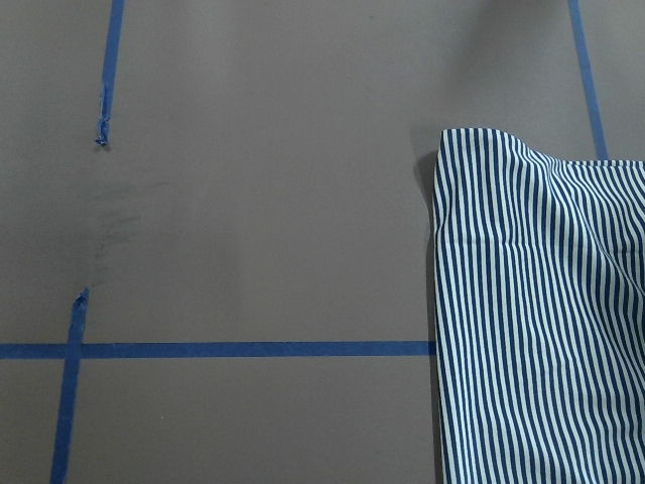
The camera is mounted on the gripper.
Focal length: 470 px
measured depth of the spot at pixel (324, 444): 0.307 meters.
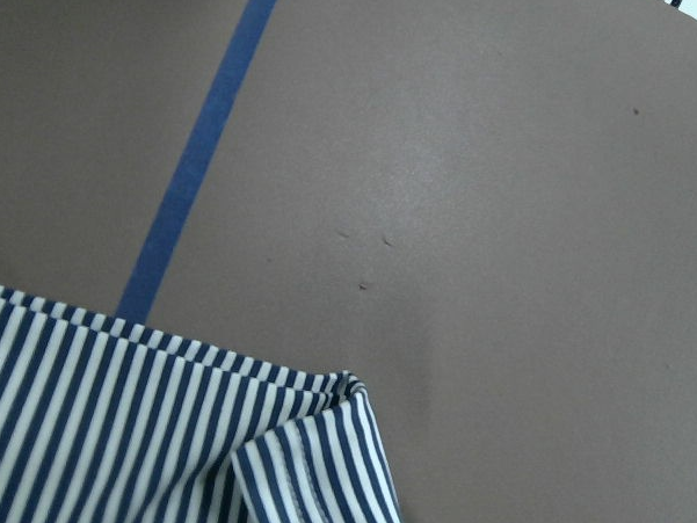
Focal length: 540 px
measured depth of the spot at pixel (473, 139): 0.236 meters.
